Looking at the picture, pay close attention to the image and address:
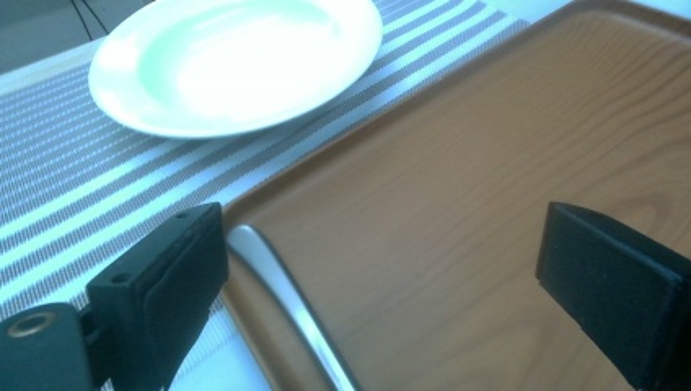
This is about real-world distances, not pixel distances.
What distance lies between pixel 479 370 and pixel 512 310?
32mm

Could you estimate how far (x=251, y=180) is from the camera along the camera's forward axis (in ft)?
0.730

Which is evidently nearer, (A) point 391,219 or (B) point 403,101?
(A) point 391,219

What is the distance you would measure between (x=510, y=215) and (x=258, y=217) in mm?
140

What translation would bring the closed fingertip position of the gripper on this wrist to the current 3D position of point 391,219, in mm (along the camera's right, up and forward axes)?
(16, -5, 83)

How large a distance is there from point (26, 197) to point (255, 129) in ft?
0.526

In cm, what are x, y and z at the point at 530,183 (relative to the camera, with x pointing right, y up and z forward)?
(10.7, 0.7, 20.5)

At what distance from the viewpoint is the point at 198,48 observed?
0.297m

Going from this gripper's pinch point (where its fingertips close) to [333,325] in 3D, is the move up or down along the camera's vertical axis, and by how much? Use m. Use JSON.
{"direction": "down", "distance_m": 0.053}

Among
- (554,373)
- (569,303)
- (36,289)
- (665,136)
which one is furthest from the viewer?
(665,136)

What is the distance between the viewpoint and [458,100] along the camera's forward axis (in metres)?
0.248

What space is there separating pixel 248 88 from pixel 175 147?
70mm

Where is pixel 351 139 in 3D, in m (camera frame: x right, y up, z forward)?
(0.003, 0.036, 0.223)

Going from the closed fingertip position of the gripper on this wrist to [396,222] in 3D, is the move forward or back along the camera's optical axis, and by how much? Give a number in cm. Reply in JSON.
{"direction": "forward", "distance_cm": 8.1}

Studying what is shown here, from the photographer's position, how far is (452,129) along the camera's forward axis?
0.232 meters

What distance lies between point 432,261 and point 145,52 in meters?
0.261

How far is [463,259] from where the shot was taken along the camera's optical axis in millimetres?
180

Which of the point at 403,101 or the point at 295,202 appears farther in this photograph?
the point at 403,101

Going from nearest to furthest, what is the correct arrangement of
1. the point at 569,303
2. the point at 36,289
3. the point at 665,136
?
1. the point at 569,303
2. the point at 36,289
3. the point at 665,136

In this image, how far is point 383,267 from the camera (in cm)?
18.0

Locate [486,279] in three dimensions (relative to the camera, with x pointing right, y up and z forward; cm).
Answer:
(6.9, -4.1, 17.3)

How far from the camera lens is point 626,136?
0.727 feet

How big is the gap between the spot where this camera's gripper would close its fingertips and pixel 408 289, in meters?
0.074

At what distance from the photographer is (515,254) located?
180 mm

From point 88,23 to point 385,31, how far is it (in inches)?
43.55

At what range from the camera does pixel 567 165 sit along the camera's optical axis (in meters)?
0.210

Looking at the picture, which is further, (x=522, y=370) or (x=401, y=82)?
(x=401, y=82)
